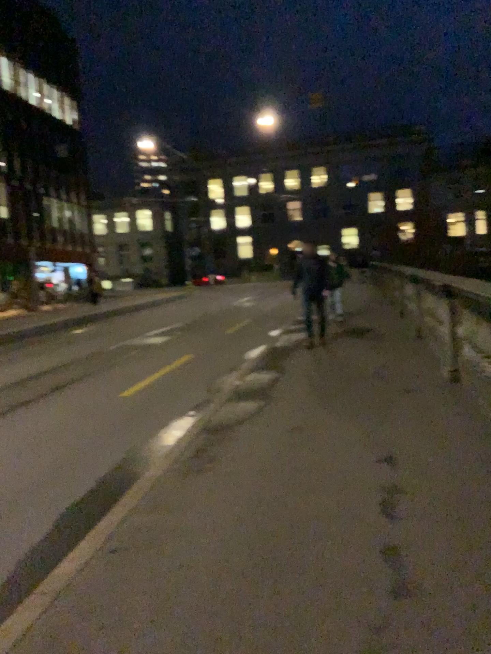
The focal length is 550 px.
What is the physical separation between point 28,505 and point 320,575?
2404 millimetres

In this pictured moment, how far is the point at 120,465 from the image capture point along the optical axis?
185 inches

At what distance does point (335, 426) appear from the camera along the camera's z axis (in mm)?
4895

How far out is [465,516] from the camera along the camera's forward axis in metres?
2.98

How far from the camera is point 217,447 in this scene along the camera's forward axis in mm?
4723

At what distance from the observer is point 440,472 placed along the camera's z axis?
3582 millimetres

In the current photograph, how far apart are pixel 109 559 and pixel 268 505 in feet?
3.24

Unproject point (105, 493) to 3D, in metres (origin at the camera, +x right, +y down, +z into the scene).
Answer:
(-1.04, 1.29, 4.09)

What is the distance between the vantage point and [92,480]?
4.42 meters

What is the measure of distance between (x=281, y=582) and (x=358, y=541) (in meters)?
0.50

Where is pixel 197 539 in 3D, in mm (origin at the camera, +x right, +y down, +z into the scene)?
(-267, 1235, 3088)

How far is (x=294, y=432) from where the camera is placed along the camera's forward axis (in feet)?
16.1

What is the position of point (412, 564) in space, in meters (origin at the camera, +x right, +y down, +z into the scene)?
(0.79, 1.16, 2.59)

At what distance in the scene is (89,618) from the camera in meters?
2.48

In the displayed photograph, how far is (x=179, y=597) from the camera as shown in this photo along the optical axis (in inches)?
101
